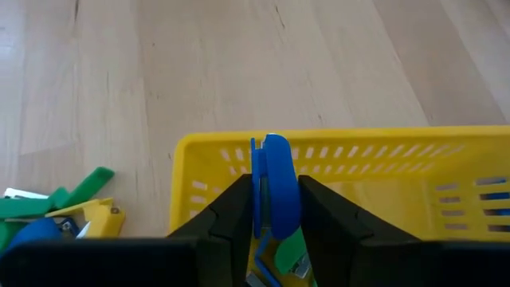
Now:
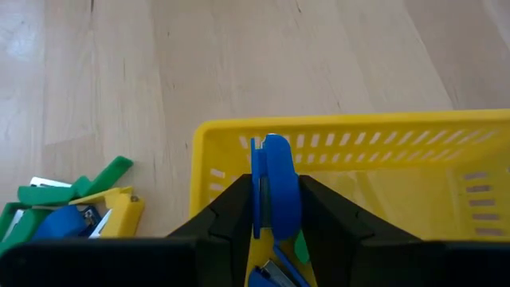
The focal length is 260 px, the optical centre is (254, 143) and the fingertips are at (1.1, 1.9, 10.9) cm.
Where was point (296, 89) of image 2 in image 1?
[279, 102]
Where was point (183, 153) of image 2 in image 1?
[166, 164]
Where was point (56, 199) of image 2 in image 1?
[32, 211]
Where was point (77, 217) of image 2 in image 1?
[54, 229]
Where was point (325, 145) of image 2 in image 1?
[306, 158]
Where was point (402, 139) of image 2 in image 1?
[379, 153]
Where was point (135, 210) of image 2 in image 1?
[116, 222]
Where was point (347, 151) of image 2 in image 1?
[328, 163]
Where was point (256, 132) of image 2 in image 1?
[238, 146]
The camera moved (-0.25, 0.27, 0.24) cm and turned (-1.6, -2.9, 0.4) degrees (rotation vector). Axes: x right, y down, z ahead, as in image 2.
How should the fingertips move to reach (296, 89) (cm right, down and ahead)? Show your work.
In image 1: (279, 102)
Lens distortion: small
Without the rotation = (279, 102) rotated by (1.6, 2.9, -0.4) degrees = (292, 94)
Disparity in y = 94 - 89 = 5 px, too small to triangulate
Depth by eye ≈ 18.1 cm
Right of the camera = (x - centre x) * depth / focal length = (296 - 254) * 18.1 / 260 = 2.9 cm
Down from the camera = (y - centre y) * depth / focal length = (89 - 143) * 18.1 / 260 = -3.8 cm
From the fingertips = (right, down, depth) - fingertips = (2.9, -3.8, 18.1) - (1.1, 1.9, 10.9) = (1.8, -5.7, 7.2) cm
Between the fingers? no
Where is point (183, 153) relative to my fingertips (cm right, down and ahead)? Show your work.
In image 1: (166, 164)
Lens distortion: small
Without the rotation = (166, 164) rotated by (1.6, 2.9, -0.4) degrees = (181, 157)
Disparity in y = 157 - 153 = 4 px, too small to triangulate
Depth by eye ≈ 17.8 cm
Right of the camera = (x - centre x) * depth / focal length = (183 - 254) * 17.8 / 260 = -4.9 cm
Down from the camera = (y - centre y) * depth / focal length = (153 - 143) * 17.8 / 260 = 0.7 cm
From the fingertips = (right, down, depth) - fingertips = (-4.9, 0.7, 17.8) - (1.1, 1.9, 10.9) = (-6.0, -1.2, 6.9) cm
Between the fingers? no
